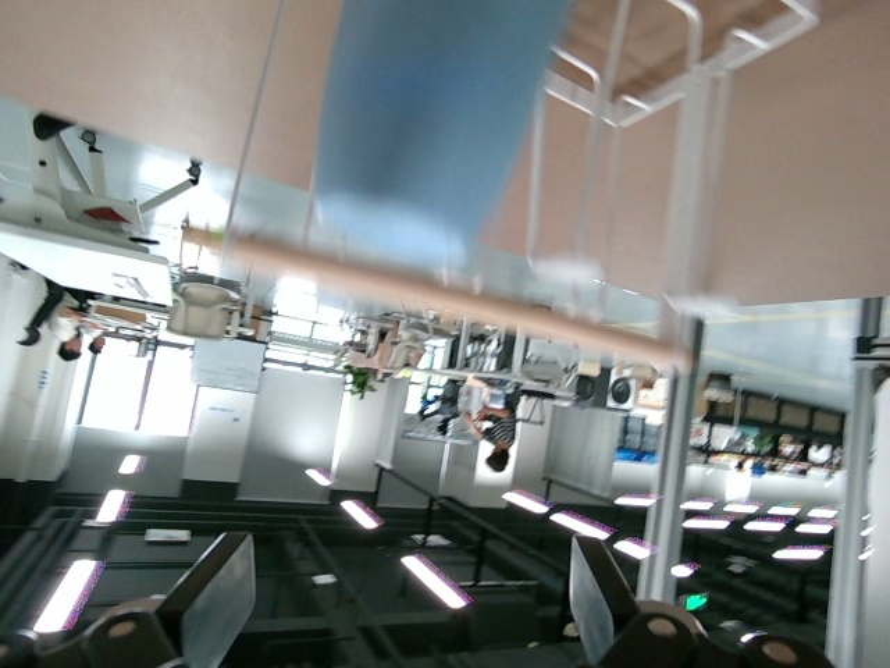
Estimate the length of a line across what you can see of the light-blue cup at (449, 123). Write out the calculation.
True span ≈ 7.4 cm
Opposite edges: (324, 97), (524, 139)
Span in the image = √((524 − 324)² + (139 − 97)²) = 204 px
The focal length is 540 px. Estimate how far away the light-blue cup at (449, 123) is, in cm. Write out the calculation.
Distance = focal length × true span / span in the image = 540 × 7.4 / 204 = 19.6 cm
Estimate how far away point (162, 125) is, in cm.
51.3
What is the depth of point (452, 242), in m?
0.188
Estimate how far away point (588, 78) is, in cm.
33.4
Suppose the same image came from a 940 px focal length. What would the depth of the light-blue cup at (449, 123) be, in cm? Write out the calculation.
Distance = focal length × true span / span in the image = 940 × 7.4 / 204 = 34.1 cm
